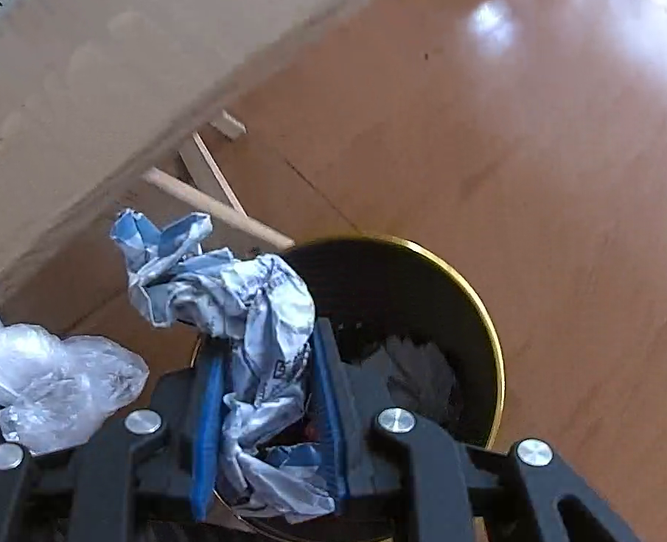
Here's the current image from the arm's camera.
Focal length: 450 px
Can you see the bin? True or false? True
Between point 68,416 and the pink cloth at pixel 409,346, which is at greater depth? This image doesn't seem to have a pink cloth in it.
